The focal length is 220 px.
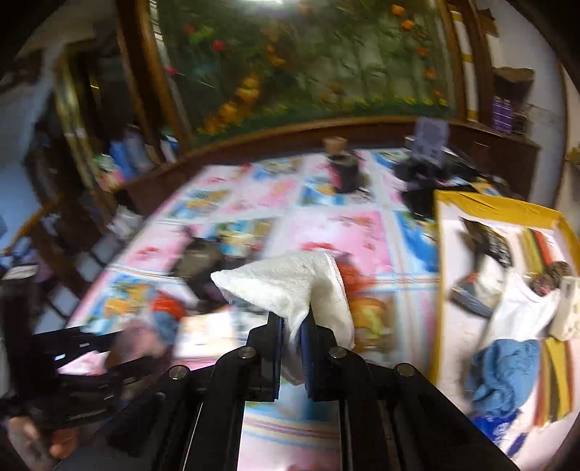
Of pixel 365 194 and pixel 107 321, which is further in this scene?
pixel 365 194

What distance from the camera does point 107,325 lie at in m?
0.235

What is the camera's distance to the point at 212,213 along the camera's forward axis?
1.368 ft

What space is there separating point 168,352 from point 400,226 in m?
0.306

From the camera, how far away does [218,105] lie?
44.79 inches

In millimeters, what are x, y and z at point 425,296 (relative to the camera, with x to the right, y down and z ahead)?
(134, 44, 180)

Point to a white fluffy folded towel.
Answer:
[290,286]

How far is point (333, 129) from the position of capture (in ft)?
3.501

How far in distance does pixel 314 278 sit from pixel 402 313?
4.11 inches

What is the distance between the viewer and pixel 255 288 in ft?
0.374

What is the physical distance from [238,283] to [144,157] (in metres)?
1.782

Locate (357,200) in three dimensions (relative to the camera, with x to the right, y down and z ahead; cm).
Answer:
(11.4, -7.9, 33.4)

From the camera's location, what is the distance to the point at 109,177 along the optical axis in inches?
56.46

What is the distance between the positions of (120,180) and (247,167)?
62.19 inches

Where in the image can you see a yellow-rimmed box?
(489,208)

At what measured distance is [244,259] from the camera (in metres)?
0.283

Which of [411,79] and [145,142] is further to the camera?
[145,142]

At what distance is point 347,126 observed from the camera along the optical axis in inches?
40.87

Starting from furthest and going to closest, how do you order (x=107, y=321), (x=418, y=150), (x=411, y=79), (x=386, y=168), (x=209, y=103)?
(x=209, y=103) > (x=411, y=79) > (x=386, y=168) > (x=418, y=150) > (x=107, y=321)
